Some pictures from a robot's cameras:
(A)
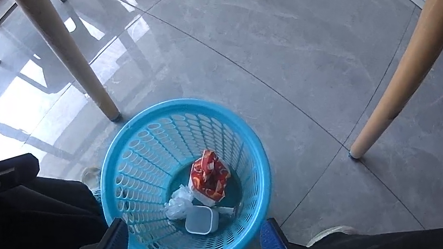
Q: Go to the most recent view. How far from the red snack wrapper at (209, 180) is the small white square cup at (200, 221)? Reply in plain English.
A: Approximately 9.1 centimetres.
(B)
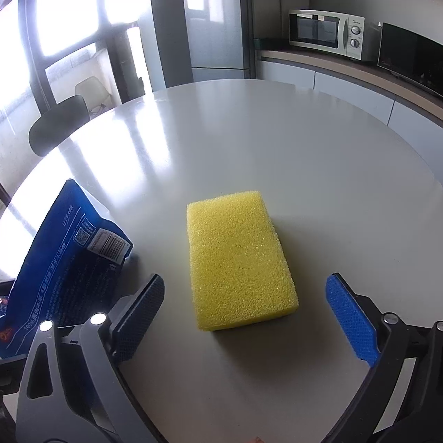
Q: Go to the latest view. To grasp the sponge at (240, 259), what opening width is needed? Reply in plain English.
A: Somewhere near 5.8 centimetres.
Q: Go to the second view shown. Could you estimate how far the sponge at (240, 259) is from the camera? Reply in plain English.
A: It's about 12.5 centimetres away.
